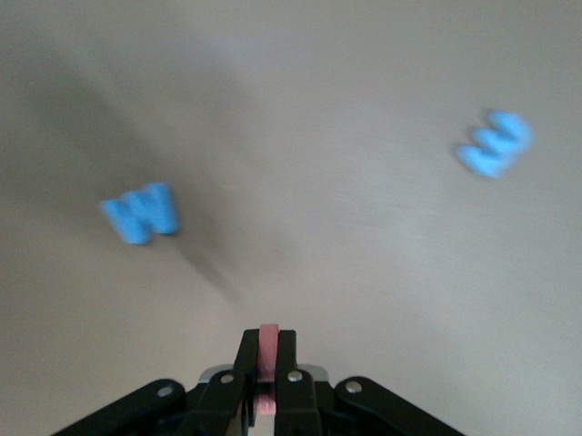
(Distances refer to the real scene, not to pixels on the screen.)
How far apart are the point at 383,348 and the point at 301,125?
16.6 cm

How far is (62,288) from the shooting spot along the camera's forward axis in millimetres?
229

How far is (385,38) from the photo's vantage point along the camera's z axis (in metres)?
0.206

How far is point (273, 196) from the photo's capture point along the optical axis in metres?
0.223

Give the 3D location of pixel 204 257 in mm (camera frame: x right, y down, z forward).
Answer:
(-58, 25, 230)

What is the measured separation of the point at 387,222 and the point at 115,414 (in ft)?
0.597

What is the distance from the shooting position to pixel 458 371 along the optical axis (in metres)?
0.260

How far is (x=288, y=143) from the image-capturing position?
216mm

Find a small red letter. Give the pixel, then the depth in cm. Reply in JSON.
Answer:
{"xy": [266, 350], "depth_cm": 14.0}

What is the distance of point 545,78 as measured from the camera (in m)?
0.216

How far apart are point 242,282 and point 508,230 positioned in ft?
0.603

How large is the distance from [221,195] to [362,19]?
134 mm

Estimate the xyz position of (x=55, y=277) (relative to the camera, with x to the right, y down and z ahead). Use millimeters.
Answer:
(-154, 38, 227)

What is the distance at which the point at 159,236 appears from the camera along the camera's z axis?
0.225 meters

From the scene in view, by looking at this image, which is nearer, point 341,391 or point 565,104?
point 341,391

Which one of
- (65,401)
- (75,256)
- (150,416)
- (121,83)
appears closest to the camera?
(150,416)

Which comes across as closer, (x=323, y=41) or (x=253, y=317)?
(x=323, y=41)

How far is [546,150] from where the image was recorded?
0.226 m
